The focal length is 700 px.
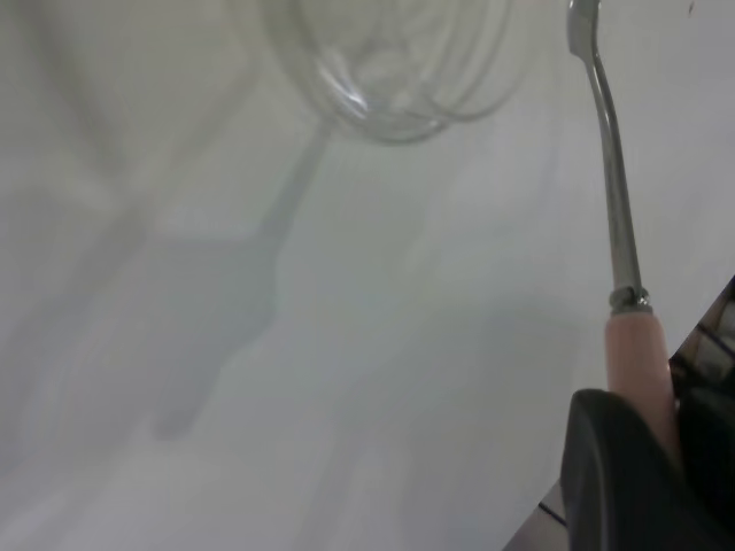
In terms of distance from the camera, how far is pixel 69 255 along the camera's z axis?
0.440 ft

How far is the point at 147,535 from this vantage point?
0.168 meters

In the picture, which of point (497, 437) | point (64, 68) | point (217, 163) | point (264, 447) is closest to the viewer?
point (64, 68)

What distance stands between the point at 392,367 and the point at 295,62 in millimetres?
107

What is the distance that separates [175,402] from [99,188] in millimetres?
54

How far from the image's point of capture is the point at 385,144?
0.199 m

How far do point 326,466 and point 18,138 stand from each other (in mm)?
135

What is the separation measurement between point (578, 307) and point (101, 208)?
26.7 cm

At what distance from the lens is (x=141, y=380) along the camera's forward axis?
0.155 meters

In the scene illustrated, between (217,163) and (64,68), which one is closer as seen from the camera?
(64,68)

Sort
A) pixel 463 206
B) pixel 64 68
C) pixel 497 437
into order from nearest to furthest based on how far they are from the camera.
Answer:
pixel 64 68 → pixel 463 206 → pixel 497 437

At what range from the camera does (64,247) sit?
0.436 ft

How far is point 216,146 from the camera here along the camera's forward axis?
0.154 meters

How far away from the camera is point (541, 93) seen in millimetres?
262

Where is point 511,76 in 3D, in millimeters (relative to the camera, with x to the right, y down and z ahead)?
(47, -71, 242)

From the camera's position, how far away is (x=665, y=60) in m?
0.350

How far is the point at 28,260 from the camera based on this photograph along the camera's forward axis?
0.420 feet

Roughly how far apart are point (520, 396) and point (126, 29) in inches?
9.69

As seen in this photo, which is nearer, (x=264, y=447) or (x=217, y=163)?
(x=217, y=163)

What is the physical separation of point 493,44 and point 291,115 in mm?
91

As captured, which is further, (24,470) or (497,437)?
(497,437)

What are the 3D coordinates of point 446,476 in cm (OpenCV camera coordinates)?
(2.9, 7.8, 28.6)

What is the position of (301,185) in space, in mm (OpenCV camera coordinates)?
(-19, -25, 177)
